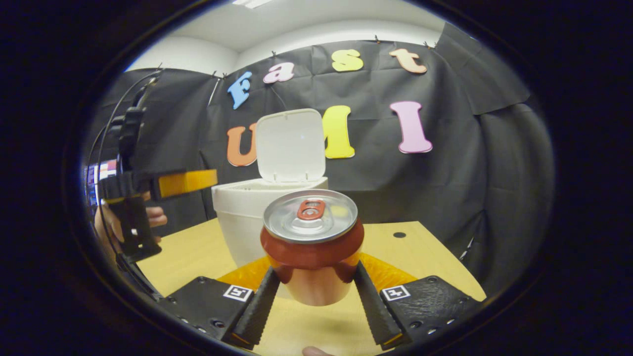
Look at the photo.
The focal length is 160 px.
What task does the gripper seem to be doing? It seems to be putting a drink can into a white bin.
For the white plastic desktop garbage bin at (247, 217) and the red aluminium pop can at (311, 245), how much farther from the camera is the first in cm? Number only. 15.2
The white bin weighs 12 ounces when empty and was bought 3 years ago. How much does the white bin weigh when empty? The white bin weighs 12 ounces when empty.
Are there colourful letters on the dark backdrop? Yes, there are.
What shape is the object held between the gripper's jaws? It is a cylinder.
